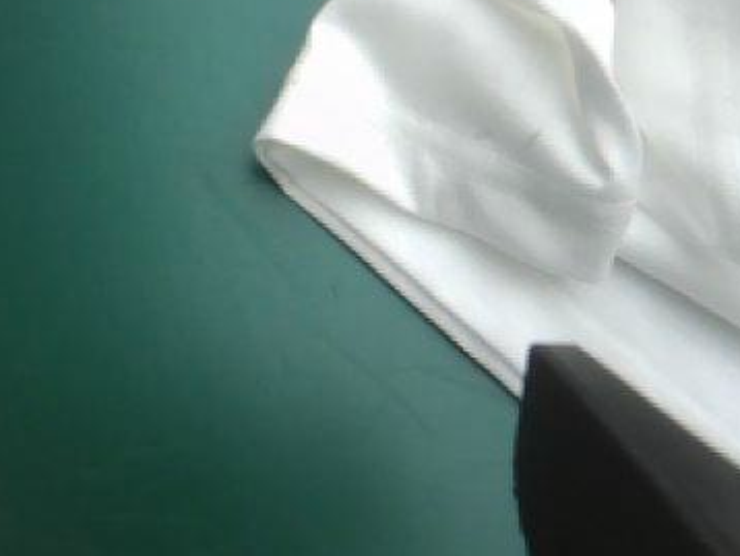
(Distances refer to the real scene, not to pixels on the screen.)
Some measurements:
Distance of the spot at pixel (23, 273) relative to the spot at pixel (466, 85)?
11.2 cm.

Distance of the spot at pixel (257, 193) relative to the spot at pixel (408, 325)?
4.7 cm.

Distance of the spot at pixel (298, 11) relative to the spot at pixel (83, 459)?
12.0 cm.

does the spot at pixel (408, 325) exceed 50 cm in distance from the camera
No.

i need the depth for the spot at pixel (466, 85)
23.6 cm.

